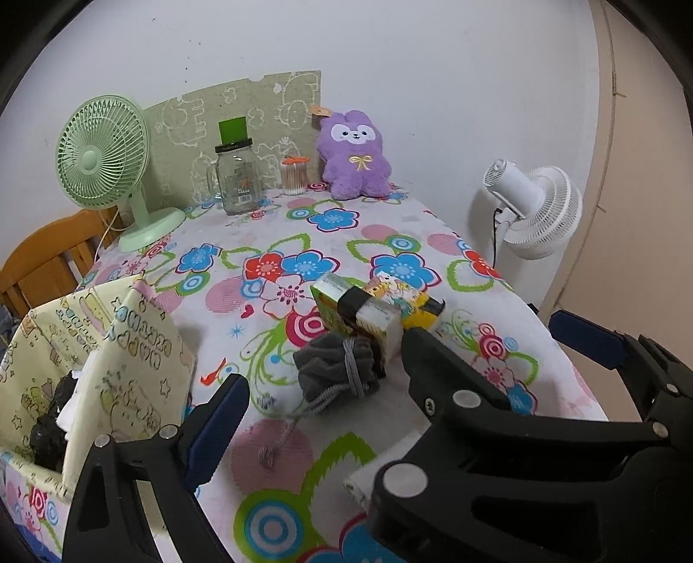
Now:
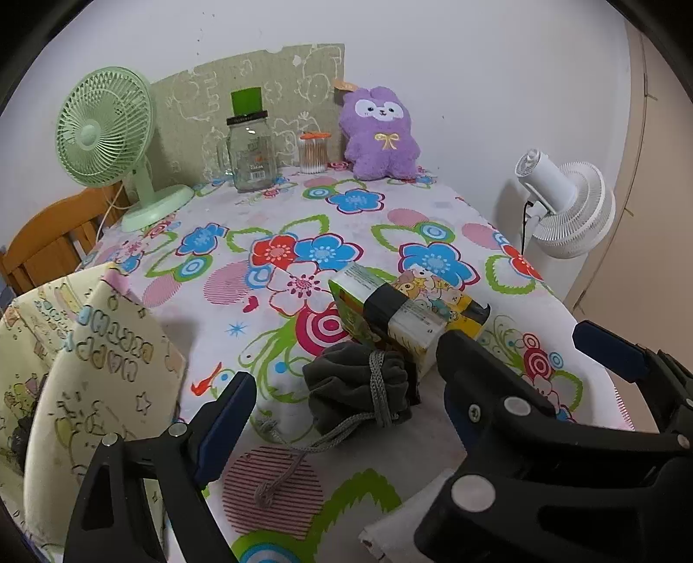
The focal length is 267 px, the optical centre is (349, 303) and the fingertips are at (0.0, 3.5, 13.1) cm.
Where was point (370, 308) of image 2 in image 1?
[343, 306]
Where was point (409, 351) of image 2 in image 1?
[373, 334]
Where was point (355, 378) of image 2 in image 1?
[332, 357]
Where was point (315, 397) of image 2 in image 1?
[302, 374]
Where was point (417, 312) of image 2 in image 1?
[378, 306]
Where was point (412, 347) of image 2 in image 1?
[375, 331]
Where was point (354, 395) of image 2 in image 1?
[332, 370]
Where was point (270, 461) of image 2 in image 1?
[269, 430]
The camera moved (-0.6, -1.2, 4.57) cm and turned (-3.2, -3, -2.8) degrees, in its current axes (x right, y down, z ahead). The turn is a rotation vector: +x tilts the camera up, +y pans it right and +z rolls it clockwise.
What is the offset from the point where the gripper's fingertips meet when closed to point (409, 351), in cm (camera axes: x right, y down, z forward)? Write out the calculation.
In image 1: (373, 334)
Lens distortion: small
With the camera's turn undone = (373, 334) rotated by (3.2, 3, 2.8) degrees = (386, 321)
Parallax in y = 321 - 351 = -30 px
Pixels from centre = 321 - 303 = 18 px
Depth = (focal length * move down - pixels from centre * move ahead) / parallax = (267 * (-1.2) - 18 * 4.57) / (-30) = (-320.4 - 82.26) / (-30) = -402.66 / (-30) = 13.4 cm
Right of the camera = (x - centre x) * depth / focal length = (409 - 349) * 13.4 / 267 = 3.0 cm
Down from the camera = (y - centre y) * depth / focal length = (351 - 303) * 13.4 / 267 = 2.4 cm
From the fingertips = (right, down, depth) - fingertips = (3.0, 2.4, 13.4) - (0.0, 3.5, 13.1) = (3.0, -1.1, 0.3) cm
Between the fingers? maybe
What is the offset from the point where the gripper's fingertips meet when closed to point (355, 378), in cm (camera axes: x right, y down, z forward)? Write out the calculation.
In image 1: (332, 357)
Lens distortion: small
With the camera's turn undone = (332, 357) rotated by (3.2, 3, 2.8) degrees = (344, 341)
Parallax in y = 341 - 378 = -37 px
Pixels from centre = 341 - 303 = 38 px
Depth = (focal length * move down - pixels from centre * move ahead) / parallax = (267 * (-1.2) - 38 * 4.57) / (-37) = (-320.4 - 173.66) / (-37) = -494.06 / (-37) = 13.4 cm
Right of the camera = (x - centre x) * depth / focal length = (355 - 349) * 13.4 / 267 = 0.3 cm
Down from the camera = (y - centre y) * depth / focal length = (378 - 303) * 13.4 / 267 = 3.8 cm
From the fingertips = (right, down, depth) - fingertips = (0.3, 3.8, 13.4) - (0.0, 3.5, 13.1) = (0.3, 0.3, 0.3) cm
Between the fingers? yes
